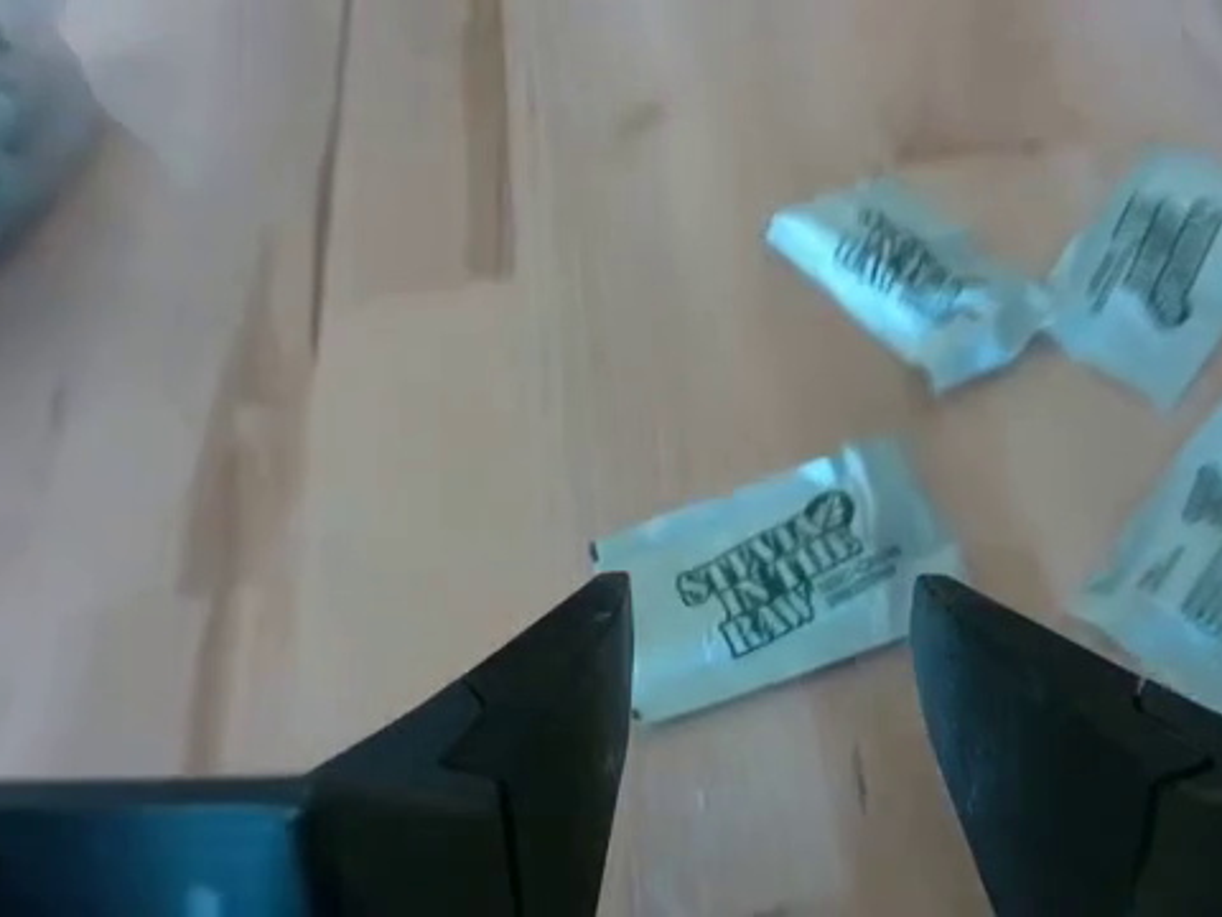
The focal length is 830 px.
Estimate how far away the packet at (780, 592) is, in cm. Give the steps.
Actual size ≈ 3.4 cm
Endpoints: (742, 490), (811, 671)
Size in pixels = sqrt((811 - 742)^2 + (671 - 490)^2) = 194 px
Distance = focal length * actual size / size in pixels = 830 * 3.4 / 194 = 14.5 cm
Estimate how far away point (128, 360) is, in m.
0.18
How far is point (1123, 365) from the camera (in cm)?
15.4
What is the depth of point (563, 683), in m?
0.07
